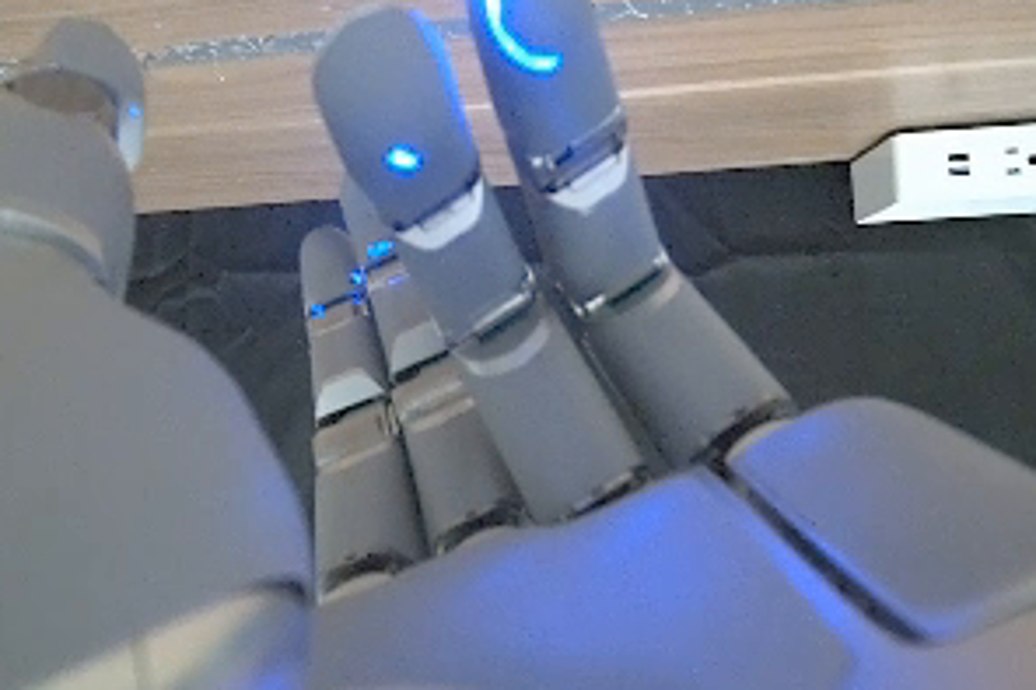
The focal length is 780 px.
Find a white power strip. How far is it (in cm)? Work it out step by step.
Position in the image: (974, 159)
Edge pixels: (982, 129), (988, 216)
Apparent size = √((988 − 982)² + (216 − 129)²) = 87 px
Physical size ≈ 5.6 cm
Distance = focal length × physical size ÷ apparent size = 780 × 5.6 ÷ 87 = 50.2 cm
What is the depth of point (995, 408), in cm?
55.4
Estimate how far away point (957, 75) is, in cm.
43.0
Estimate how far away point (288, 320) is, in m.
0.614
